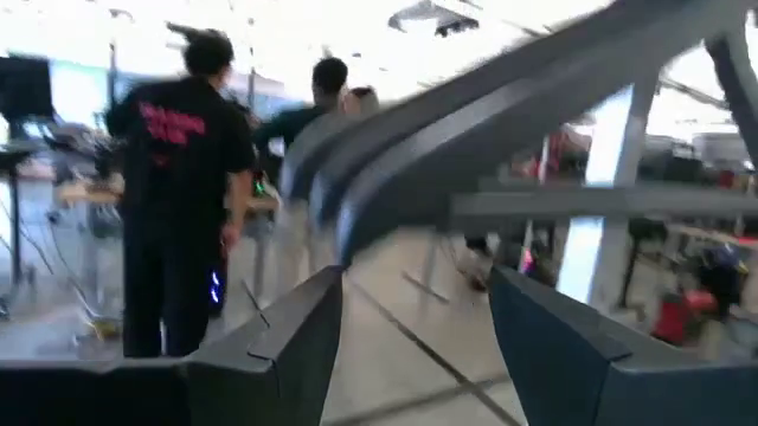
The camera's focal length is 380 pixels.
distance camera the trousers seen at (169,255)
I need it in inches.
53.2

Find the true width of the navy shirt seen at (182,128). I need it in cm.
41.9

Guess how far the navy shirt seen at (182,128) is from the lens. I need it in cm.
125.7

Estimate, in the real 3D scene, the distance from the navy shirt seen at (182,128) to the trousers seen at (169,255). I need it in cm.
44.8

